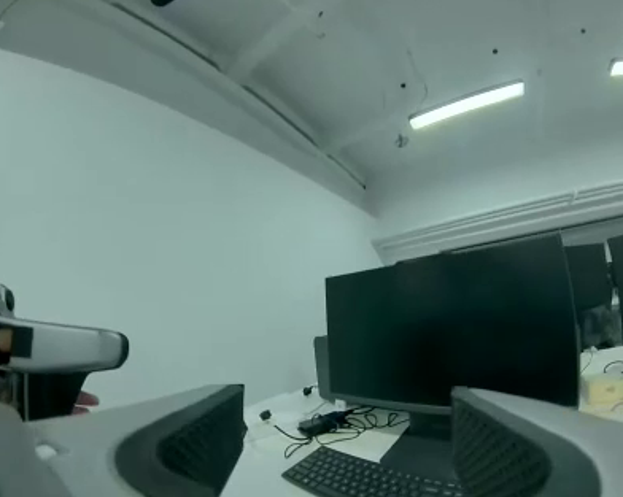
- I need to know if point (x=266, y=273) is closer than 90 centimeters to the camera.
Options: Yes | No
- No
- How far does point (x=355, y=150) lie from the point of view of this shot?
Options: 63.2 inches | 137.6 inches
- 137.6 inches
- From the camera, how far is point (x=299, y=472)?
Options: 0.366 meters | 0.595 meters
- 0.366 meters
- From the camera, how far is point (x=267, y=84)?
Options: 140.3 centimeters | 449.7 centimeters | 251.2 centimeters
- 251.2 centimeters
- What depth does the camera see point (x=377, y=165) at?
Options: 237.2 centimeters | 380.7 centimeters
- 380.7 centimeters
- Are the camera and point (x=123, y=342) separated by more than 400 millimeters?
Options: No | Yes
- No
